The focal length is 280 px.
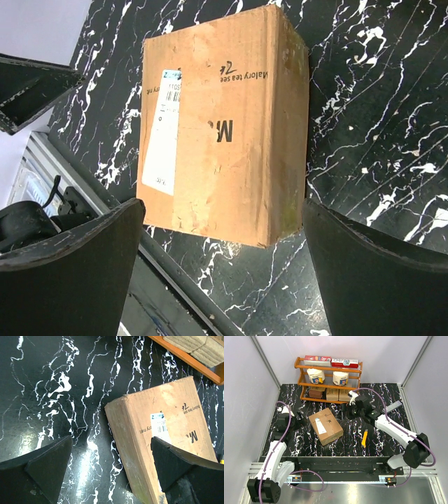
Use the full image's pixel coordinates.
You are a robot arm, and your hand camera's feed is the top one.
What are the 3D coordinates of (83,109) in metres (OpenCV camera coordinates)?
(-0.288, -0.124, 0.548)

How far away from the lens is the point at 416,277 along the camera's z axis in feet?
0.200

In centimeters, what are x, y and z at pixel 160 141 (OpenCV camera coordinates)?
(-7.2, -3.3, 30.0)

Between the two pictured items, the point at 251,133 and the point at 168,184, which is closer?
the point at 251,133

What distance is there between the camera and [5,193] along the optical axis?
682mm

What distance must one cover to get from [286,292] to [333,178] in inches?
5.84

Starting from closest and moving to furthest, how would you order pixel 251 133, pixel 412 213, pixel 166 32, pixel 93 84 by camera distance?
pixel 251 133 < pixel 412 213 < pixel 166 32 < pixel 93 84

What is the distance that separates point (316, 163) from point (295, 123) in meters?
0.063

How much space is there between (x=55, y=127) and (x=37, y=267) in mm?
639

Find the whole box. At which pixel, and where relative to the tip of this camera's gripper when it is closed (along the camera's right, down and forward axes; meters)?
(224,126), offset (-0.001, -0.062, 0.111)

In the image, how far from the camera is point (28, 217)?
1.327 ft

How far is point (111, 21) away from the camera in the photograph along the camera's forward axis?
51.3 centimetres

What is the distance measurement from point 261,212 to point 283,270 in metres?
0.131

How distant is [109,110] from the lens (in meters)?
0.506

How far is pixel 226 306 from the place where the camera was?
37.1cm

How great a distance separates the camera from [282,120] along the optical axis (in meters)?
0.253

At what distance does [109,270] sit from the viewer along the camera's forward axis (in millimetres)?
106

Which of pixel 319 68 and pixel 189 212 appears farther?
pixel 319 68
